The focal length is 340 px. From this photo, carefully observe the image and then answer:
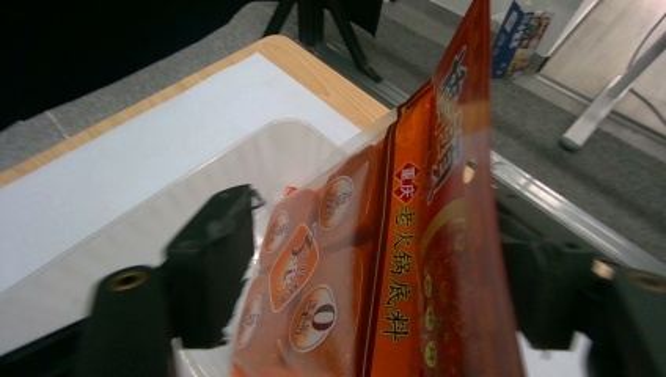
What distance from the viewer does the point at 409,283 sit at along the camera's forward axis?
145mm

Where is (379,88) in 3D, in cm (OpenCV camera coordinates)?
(18.8, -39.6, 136.3)

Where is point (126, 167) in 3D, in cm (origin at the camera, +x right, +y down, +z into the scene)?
(-21.0, -2.1, 34.7)

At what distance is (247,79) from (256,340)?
31.6 cm

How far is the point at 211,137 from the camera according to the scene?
37.3 cm

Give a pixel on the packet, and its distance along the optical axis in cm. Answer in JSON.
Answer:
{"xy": [409, 259], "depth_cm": 15.1}

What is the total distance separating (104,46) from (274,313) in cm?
113.8

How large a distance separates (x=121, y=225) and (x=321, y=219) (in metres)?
0.128

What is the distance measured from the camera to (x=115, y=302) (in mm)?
59

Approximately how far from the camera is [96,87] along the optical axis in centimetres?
107.7

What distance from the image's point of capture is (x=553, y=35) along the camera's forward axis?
130.9cm

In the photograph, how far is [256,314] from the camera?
23.0 centimetres

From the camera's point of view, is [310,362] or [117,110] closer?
[310,362]

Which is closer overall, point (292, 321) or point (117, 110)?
point (292, 321)

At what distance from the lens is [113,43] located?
1.023 meters

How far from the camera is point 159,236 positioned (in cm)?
24.7

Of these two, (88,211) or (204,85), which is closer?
(88,211)

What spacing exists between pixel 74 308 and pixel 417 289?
0.225m
